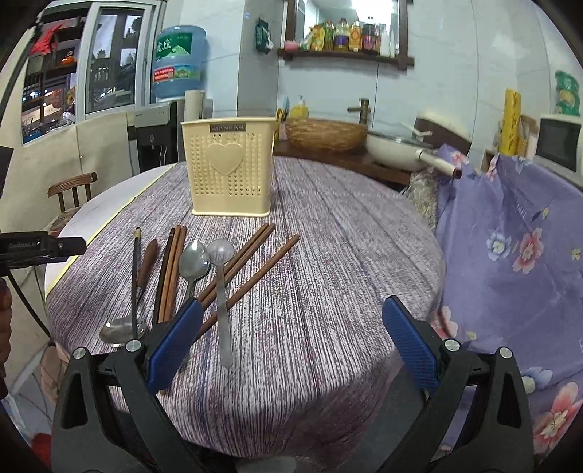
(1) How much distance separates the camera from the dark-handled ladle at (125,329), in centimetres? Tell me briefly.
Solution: 14.4 cm, roughly.
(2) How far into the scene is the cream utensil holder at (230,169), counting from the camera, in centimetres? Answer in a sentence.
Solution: I'd say 31.4 cm.
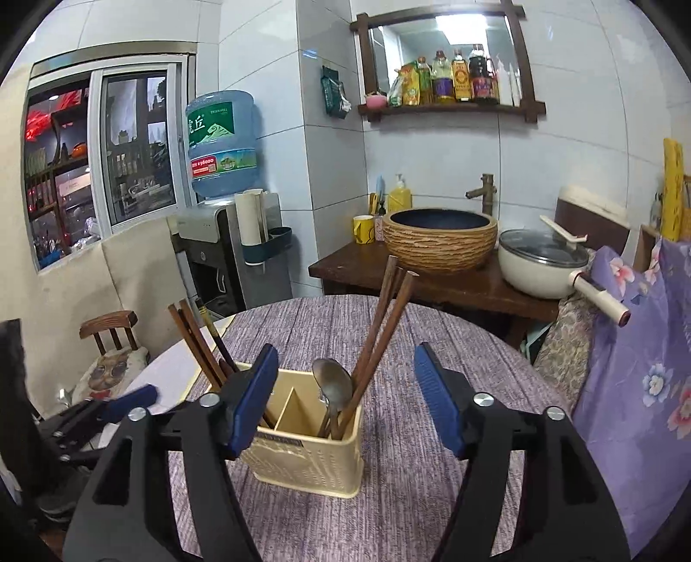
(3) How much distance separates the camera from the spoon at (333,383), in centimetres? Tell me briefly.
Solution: 19.7 cm, roughly.
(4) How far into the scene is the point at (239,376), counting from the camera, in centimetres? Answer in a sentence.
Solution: I'd say 9.3 cm.
